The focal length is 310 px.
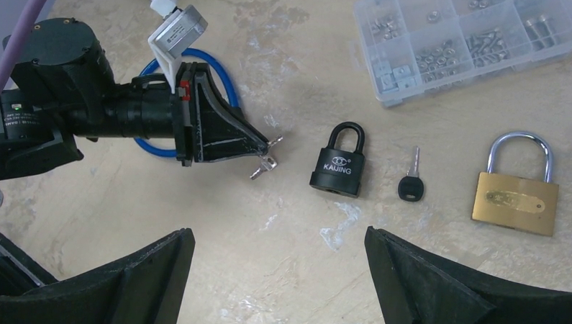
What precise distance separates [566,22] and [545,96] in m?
0.07

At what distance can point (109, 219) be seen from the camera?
487 mm

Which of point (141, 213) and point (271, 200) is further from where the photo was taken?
point (141, 213)

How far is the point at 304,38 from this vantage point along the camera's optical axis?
44.4 cm

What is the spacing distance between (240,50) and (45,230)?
454 millimetres

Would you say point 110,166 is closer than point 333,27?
No

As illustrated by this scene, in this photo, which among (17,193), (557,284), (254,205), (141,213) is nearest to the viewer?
(557,284)

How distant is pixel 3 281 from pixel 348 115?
0.63 meters

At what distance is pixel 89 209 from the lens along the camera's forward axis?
19.89 inches

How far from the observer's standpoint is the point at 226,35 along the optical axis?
494 mm

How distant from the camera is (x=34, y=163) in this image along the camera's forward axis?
293 mm

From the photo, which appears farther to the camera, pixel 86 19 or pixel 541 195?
pixel 86 19

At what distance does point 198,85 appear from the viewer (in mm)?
311

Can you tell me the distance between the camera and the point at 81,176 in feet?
1.74

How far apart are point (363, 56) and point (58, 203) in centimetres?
55.3

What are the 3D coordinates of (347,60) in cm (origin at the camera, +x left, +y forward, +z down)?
(-8.1, 41.4, -13.3)

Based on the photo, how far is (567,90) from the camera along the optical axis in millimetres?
323

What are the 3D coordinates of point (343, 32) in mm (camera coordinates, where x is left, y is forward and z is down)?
(-78, 426, -176)

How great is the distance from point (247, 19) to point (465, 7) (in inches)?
11.83

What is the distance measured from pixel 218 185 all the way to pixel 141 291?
0.35 metres

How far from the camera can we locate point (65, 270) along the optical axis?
0.49 metres

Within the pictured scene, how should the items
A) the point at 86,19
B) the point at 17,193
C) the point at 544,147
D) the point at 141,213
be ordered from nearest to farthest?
the point at 544,147
the point at 141,213
the point at 17,193
the point at 86,19

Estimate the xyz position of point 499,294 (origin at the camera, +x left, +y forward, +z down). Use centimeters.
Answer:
(-4.3, 6.2, 2.7)
